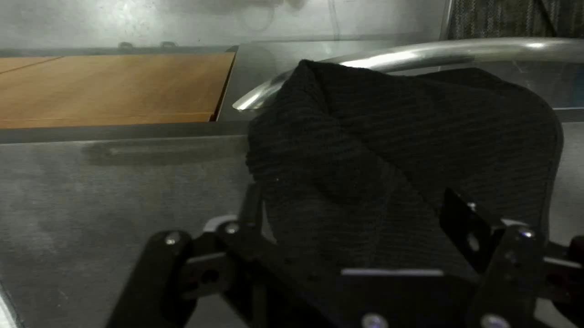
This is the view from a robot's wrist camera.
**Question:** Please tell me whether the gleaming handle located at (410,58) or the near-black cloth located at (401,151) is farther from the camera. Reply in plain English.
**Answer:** Of the pair the gleaming handle located at (410,58) and the near-black cloth located at (401,151), the one farther out is the gleaming handle.

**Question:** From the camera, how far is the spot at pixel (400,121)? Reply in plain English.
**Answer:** The spot at pixel (400,121) appears at a camera distance of 26.3 cm.

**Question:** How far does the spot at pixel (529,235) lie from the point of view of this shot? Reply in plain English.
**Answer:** Judging by eye, the spot at pixel (529,235) is 11.5 cm from the camera.

